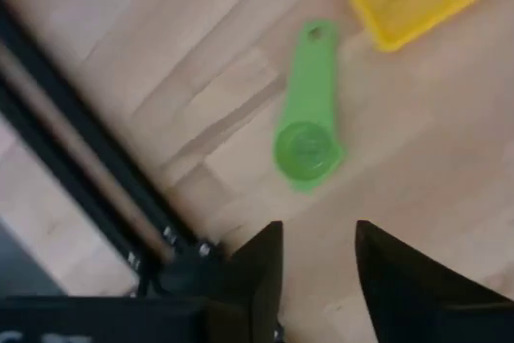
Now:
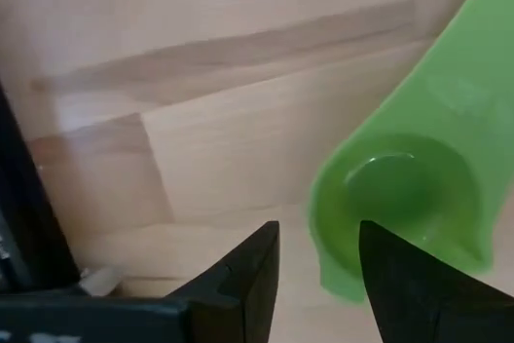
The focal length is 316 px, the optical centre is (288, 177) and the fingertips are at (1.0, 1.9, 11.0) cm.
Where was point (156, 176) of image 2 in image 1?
[218, 183]
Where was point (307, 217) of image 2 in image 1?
[279, 171]
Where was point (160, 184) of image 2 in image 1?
[221, 186]
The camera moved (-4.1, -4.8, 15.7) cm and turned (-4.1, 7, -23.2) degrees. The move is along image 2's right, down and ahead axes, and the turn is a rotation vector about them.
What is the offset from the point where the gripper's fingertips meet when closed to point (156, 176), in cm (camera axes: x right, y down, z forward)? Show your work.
Same point in image 1: (218, 183)
Lens distortion: small
With the camera's turn undone = (218, 183) rotated by (4.1, -7, 23.2) degrees = (185, 124)
Disparity in y = 124 - 176 = -52 px
Pixels from centre = 124 - 177 = -53 px
Depth = (focal length × move down - pixels from centre × move ahead) / disparity = (316 × (-4.8) - (-53) × 15.7) / (-52) = (-1516.8 - (-832.1)) / (-52) = -684.7 / (-52) = 13.2 cm
Right of the camera = (x - centre x) × depth / focal length = (156 - 288) × 13.2 / 316 = -5.5 cm
Down from the camera = (y - centre y) × depth / focal length = (176 - 177) × 13.2 / 316 = 0.0 cm
Offset = (right, down, depth) - fingertips = (-5.5, 0.0, 13.2) - (1.0, 1.9, 11.0) = (-6.5, -1.9, 2.2) cm
Between the fingers? no
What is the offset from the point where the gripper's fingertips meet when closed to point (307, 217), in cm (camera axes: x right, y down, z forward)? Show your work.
Same point in image 1: (279, 171)
Lens distortion: small
With the camera's turn undone = (279, 171) rotated by (4.1, -7, 23.2) degrees = (249, 138)
Disparity in y = 138 - 217 = -79 px
Pixels from centre = 138 - 177 = -39 px
Depth = (focal length × move down - pixels from centre × move ahead) / disparity = (316 × (-4.8) - (-39) × 15.7) / (-79) = (-1516.8 - (-612.3)) / (-79) = -904.5 / (-79) = 11.4 cm
Right of the camera = (x - centre x) × depth / focal length = (307 - 288) × 11.4 / 316 = 0.7 cm
Down from the camera = (y - centre y) × depth / focal length = (217 - 177) × 11.4 / 316 = 1.4 cm
Offset = (right, down, depth) - fingertips = (0.7, 1.4, 11.4) - (1.0, 1.9, 11.0) = (-0.3, -0.5, 0.4) cm
Between the fingers? maybe
